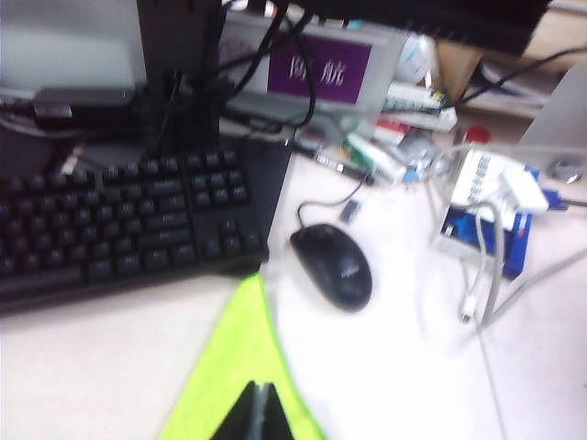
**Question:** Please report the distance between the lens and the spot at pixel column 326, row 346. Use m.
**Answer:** 0.395

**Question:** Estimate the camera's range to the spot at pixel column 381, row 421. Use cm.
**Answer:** 36.0

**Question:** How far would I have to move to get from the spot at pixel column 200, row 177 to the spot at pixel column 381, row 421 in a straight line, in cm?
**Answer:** 28.9

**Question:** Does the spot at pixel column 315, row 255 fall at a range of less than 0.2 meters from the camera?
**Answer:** no

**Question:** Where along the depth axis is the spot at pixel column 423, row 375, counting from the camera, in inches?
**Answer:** 15.4

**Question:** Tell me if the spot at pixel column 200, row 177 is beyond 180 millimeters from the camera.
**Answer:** yes

